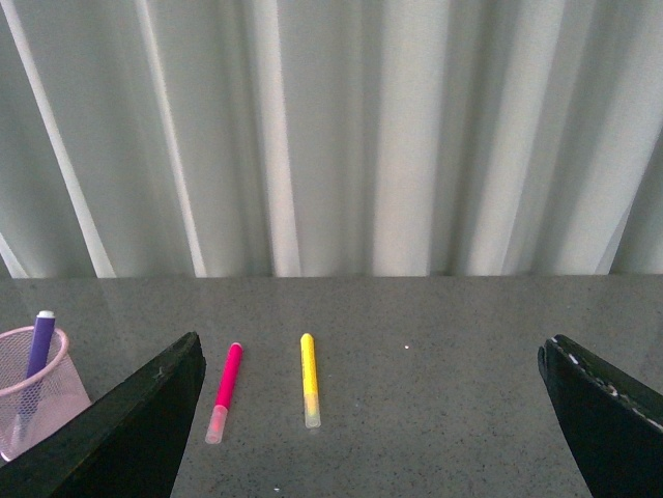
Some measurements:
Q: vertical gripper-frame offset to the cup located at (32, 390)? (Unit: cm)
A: down: 20 cm
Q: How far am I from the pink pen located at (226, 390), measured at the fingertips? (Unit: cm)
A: 39 cm
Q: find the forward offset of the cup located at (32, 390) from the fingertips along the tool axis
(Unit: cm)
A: 16 cm
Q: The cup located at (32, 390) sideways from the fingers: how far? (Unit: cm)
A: left: 26 cm
